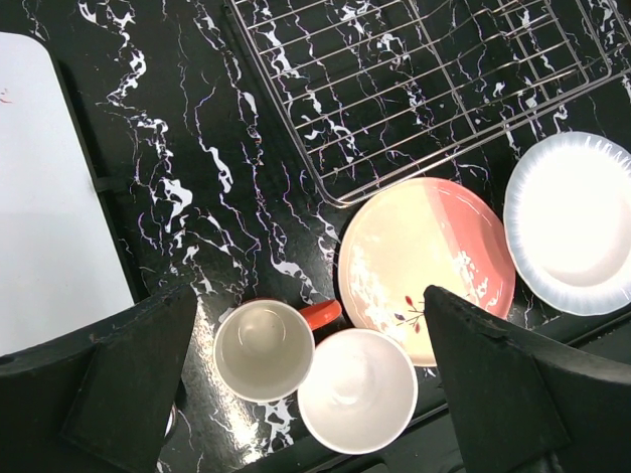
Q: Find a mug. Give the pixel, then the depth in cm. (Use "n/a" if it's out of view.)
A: [260, 349], 34 cm
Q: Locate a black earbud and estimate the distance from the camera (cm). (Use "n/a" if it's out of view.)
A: n/a
